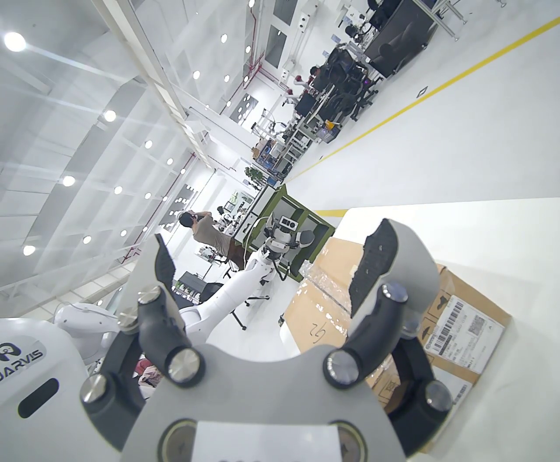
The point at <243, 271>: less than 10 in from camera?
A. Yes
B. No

B

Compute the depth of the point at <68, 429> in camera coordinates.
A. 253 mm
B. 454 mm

A

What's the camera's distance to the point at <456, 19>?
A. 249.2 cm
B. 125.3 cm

A

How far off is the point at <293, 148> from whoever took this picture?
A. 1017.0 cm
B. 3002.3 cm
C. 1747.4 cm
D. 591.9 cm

D

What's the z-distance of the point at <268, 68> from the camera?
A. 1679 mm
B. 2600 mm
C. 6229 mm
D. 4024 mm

C

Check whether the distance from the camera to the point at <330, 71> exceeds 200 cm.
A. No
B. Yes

B

